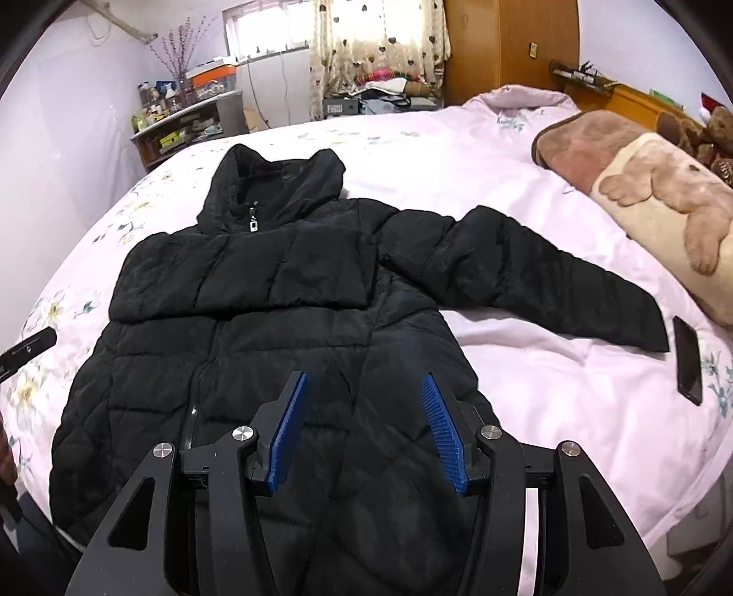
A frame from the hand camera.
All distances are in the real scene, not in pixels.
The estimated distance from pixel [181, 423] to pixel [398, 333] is 8 inches.
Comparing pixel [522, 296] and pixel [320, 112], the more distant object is pixel [320, 112].
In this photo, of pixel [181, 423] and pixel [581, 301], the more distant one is pixel [581, 301].
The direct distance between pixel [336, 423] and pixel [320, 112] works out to 74 inches.
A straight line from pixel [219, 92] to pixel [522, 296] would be 81 inches long.
